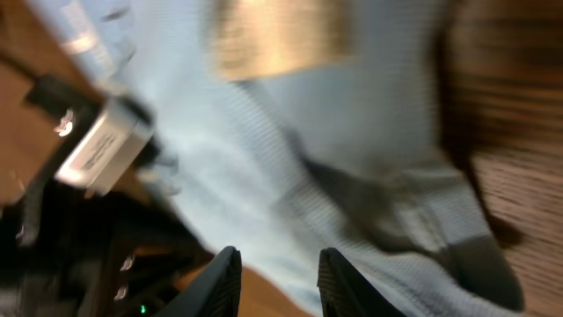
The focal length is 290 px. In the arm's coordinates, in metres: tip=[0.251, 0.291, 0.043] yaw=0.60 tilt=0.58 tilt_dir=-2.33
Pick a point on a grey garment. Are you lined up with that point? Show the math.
Grey garment: at (313, 172)
Where the gripper would land: (336, 188)
Gap right in the image ~ -0.010 m
Gap up in the image ~ 0.006 m
Image right, in the arm's axes = (cos(yaw), sin(yaw)) = (cos(0.60), sin(0.60)) = (0.825, 0.565)
Image up, in the arm's axes = (-sin(yaw), cos(yaw)) = (-0.565, 0.825)
Move = gap right * image right + gap up * image up = -0.010 * (0.825, 0.565) + 0.006 * (-0.565, 0.825) = (-0.012, -0.001) m
Goal = tip + move = (0.251, 0.291) + (-0.012, -0.001) = (0.239, 0.290) m
Length of the move = sqrt((-0.012)**2 + (-0.001)**2) = 0.012 m
Lined up (within 0.02 m)? 0.012 < 0.02, so yes
